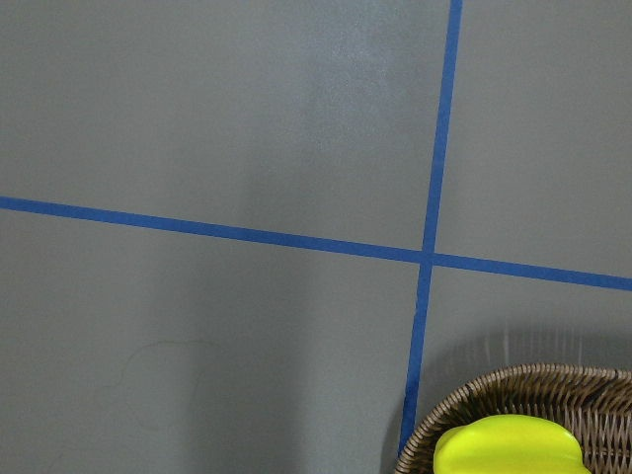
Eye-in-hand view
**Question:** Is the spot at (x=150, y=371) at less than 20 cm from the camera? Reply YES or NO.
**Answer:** NO

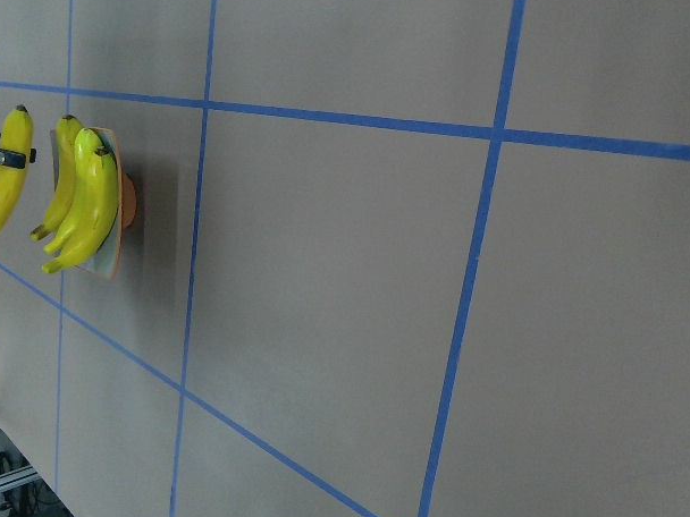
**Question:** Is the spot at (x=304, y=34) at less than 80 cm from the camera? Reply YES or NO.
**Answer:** YES

